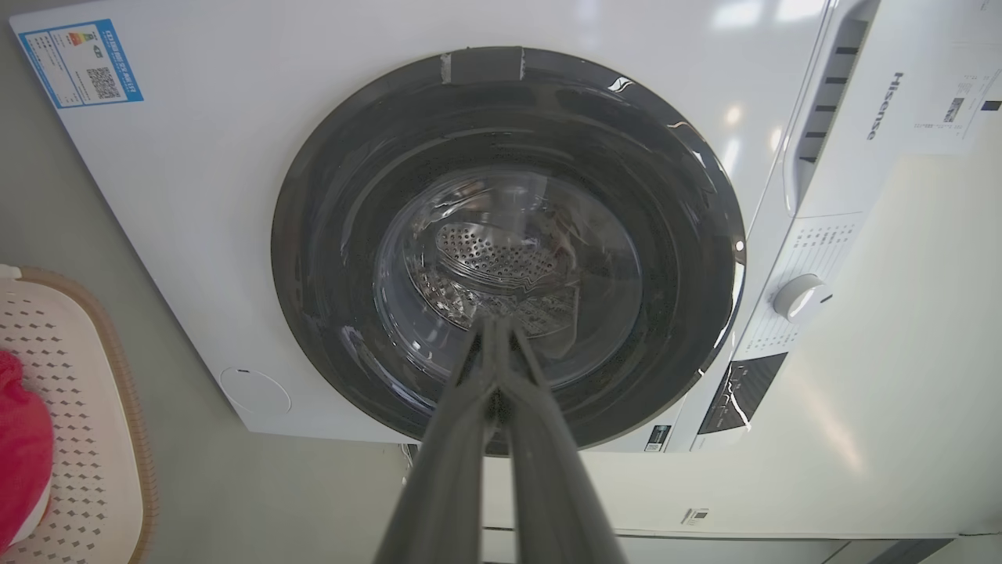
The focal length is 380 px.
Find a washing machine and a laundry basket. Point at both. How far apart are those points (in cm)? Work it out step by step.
Washing machine: at (391, 167), depth ~ 33.7 cm
Laundry basket: at (102, 424), depth ~ 30.0 cm
Difference in the image plane ~ 32.2 cm
Depth difference = 33.7 - 30.0 = 3.7 cm
Straight-line distance = sqrt(difference in the image plane**2 + depth difference**2) = sqrt(32.2**2 + 3.7**2) = 32.4 cm
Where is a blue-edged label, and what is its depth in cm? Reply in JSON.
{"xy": [84, 81], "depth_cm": 32.5}
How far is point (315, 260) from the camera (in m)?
0.381
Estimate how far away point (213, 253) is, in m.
0.420
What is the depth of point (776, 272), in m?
0.402
